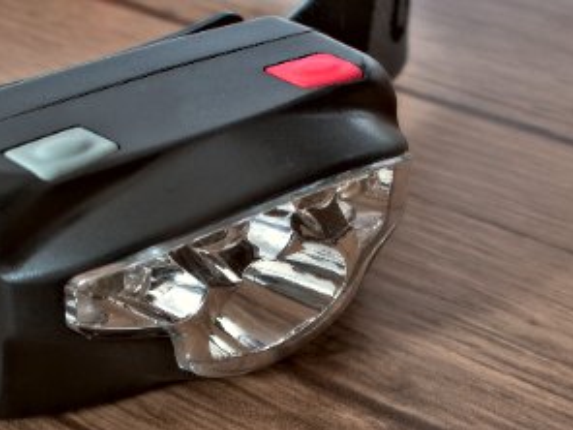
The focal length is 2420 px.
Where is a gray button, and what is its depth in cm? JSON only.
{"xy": [60, 152], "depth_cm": 25.7}
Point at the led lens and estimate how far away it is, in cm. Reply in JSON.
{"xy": [246, 274], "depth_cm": 27.7}
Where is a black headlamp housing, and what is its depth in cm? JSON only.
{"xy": [93, 210], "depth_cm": 25.6}
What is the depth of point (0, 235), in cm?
25.1
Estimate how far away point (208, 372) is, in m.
0.278
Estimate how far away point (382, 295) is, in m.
0.301
